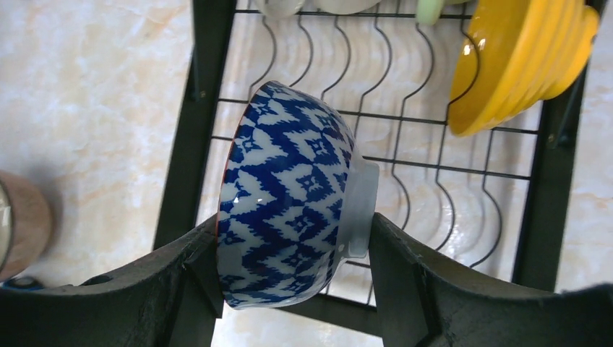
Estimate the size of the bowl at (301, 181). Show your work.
Actual span ≈ 9.0 cm
Edges: (279, 306), (314, 97)
Span in the image = √((314 − 279)² + (306 − 97)²) = 212 px
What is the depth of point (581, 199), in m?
0.25
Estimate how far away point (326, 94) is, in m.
0.30
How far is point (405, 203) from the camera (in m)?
0.28
